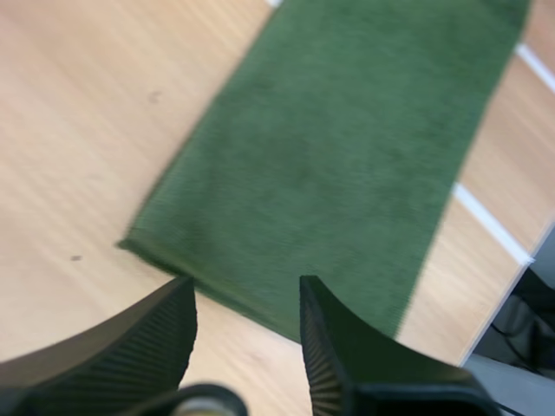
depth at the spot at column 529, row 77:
32.2 cm.
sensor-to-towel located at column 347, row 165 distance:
25.7 cm.
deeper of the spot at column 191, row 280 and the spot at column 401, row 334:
The spot at column 401, row 334.
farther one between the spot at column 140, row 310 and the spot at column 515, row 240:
The spot at column 515, row 240.
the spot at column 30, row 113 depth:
21.4 cm.
